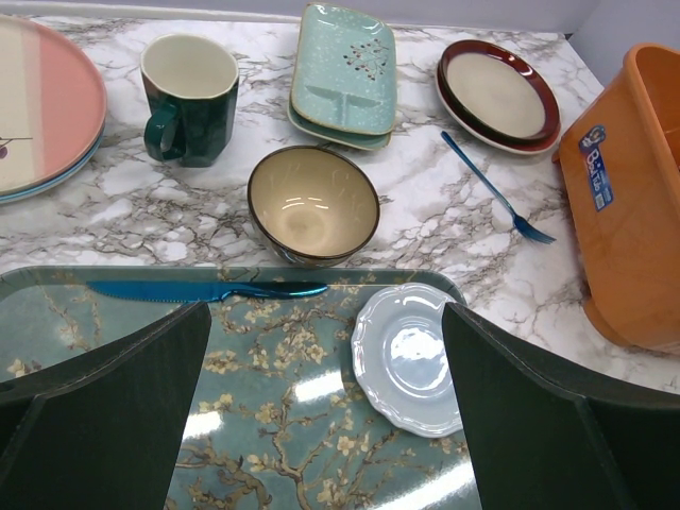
Prompt: Between the spot at (497, 134) and the spot at (270, 491), what's closest to the camera?
Response: The spot at (270, 491)

Prompt: Who's farther from the camera here, the spot at (346, 165) or the spot at (550, 301)?
Response: The spot at (550, 301)

Prompt: Please tell me the depth of the spot at (356, 420) as seen from the camera.
Response: 0.374 metres

Prompt: How far from the camera would you say the spot at (150, 375) is?
Response: 0.106 metres

